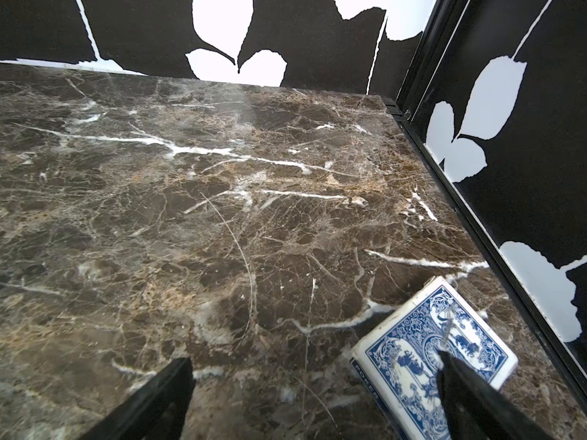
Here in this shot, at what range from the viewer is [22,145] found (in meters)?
0.24

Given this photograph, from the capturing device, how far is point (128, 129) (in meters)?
0.27

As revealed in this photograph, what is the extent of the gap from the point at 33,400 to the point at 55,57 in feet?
1.33

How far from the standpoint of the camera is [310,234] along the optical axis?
0.21 meters

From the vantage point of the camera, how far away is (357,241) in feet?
0.71

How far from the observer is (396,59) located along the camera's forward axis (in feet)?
1.30

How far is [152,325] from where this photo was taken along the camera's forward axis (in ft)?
0.53

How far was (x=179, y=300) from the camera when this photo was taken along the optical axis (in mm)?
171

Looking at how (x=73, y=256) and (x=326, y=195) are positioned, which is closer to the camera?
(x=73, y=256)

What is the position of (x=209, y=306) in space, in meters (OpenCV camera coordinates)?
(-0.055, 0.054, 0.170)

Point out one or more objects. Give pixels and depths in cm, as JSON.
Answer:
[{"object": "card deck", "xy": [422, 324], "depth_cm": 15.6}]

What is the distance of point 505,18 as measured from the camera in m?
0.28

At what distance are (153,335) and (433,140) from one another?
0.45 meters

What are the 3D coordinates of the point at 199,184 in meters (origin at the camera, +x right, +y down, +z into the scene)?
(-0.086, -0.030, 0.238)

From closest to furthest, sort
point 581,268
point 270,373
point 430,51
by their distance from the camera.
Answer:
1. point 270,373
2. point 581,268
3. point 430,51

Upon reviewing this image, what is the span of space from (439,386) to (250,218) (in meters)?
0.17

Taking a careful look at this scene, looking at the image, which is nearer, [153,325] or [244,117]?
[153,325]

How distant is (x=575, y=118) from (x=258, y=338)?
0.34 meters
